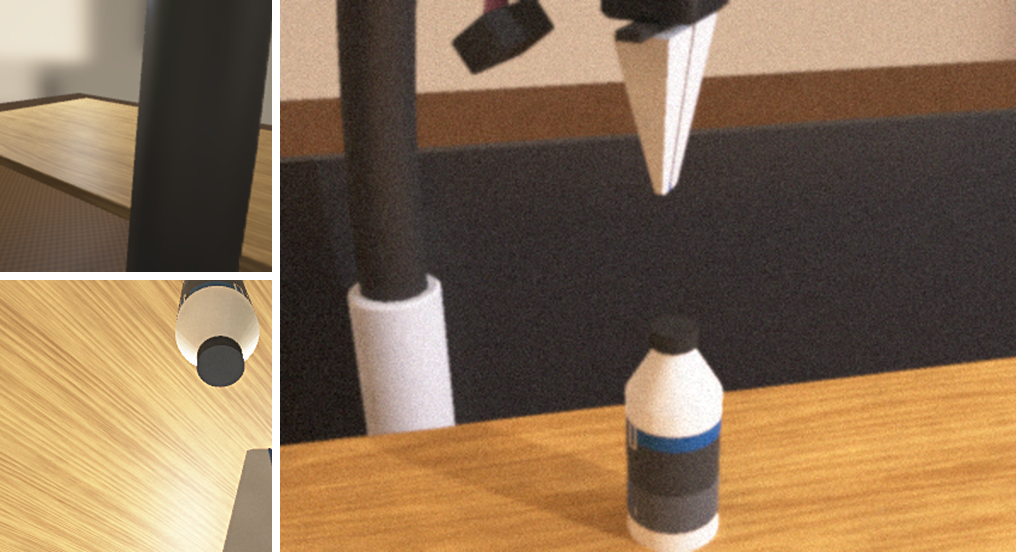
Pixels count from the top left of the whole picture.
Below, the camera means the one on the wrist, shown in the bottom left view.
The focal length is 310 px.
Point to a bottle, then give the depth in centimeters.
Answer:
(216, 321), 18.8 centimeters

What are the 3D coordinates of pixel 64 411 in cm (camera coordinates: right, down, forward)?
(-8.5, -0.8, 43.4)

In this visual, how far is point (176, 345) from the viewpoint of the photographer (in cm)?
34.2

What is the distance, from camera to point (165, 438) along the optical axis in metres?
0.439

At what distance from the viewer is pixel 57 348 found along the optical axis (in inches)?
14.70

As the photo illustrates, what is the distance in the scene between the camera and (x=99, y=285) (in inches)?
12.45

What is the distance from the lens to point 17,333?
1.216ft

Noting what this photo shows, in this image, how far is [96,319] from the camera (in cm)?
34.1

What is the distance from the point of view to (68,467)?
0.506 metres

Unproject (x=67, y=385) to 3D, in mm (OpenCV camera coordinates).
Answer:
(-78, -39, 406)

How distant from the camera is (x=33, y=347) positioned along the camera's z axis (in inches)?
14.89
